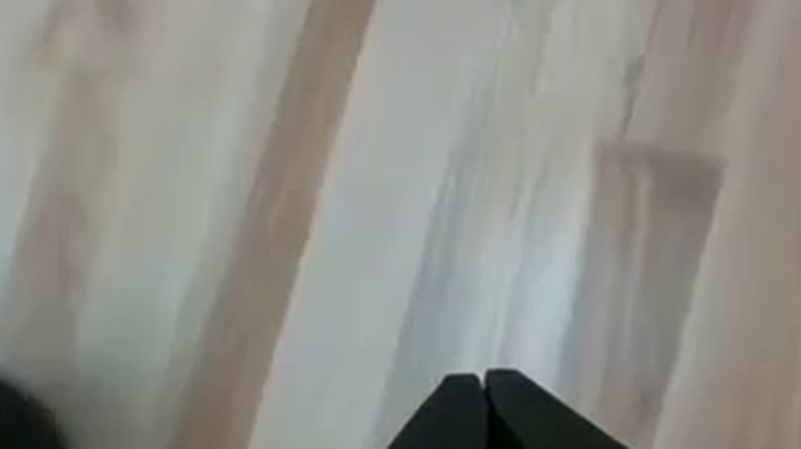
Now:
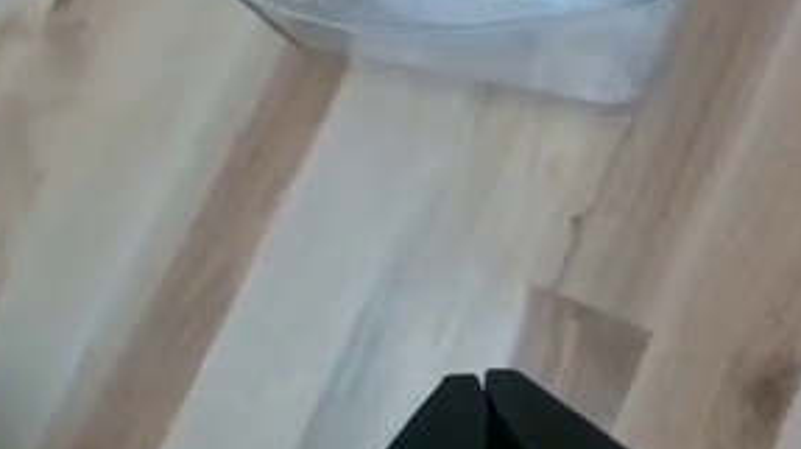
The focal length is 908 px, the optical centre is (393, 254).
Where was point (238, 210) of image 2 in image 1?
[303, 130]
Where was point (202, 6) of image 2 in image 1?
out of view
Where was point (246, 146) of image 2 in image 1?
[300, 68]
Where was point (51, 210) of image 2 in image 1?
[132, 168]
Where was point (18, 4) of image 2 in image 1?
out of view
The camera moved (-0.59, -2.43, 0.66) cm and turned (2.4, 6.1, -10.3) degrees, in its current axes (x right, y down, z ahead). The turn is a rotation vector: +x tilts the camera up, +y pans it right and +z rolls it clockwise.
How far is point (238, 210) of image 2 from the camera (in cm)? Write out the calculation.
Match in image 1: (303, 130)
Lens distortion: small
Without the rotation = (303, 130) rotated by (-2.4, -6.1, 10.3) degrees = (226, 144)
Parallax in y = 144 − 210 = -66 px
Pixels from centre = 144 − 254 = -110 px
Depth = (focal length × move down − pixels from centre × move ahead) ÷ parallax = (908 × (-2.43) − (-110) × 0.66) ÷ (-66) = (-2206.44 − (-72.6)) ÷ (-66) = -2133.84 ÷ (-66) = 32.3 cm
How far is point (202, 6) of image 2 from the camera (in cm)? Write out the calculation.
Match in image 1: out of view, so can't triangulate
Estimated depth ≈ 34.6 cm
